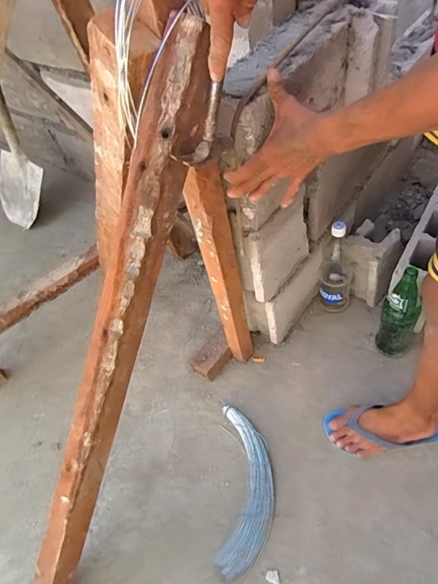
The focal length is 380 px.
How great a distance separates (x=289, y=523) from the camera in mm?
776

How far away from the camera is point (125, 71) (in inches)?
15.20

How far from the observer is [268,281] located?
0.750 m

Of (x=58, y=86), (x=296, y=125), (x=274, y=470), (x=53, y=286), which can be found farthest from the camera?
(x=58, y=86)

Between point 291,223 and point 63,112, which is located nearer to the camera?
point 291,223

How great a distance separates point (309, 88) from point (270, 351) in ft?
2.080

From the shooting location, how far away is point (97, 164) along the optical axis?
58.9 cm

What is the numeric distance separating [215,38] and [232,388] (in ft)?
2.578

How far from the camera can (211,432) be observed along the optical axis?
0.908 meters

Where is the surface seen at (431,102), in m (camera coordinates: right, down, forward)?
(0.172, -0.153, 0.296)

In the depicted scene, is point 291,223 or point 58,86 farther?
point 58,86

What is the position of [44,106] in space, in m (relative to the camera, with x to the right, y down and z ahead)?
(-0.627, -0.668, 1.405)

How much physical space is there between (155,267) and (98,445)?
289 millimetres

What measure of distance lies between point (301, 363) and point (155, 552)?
1.679 ft

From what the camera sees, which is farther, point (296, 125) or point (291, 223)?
point (291, 223)

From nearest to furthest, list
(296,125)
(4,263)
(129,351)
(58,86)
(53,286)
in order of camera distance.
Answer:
(296,125) < (129,351) < (53,286) < (58,86) < (4,263)

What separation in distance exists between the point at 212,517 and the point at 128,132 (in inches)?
29.36

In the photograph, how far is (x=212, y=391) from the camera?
0.975 metres

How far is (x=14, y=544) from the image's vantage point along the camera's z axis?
84.8 cm

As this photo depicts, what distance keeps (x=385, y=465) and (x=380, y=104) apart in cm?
74.2

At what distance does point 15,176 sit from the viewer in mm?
1462

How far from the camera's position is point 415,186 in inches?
48.99

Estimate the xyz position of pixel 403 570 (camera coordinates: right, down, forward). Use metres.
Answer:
(0.347, 0.524, 0.713)
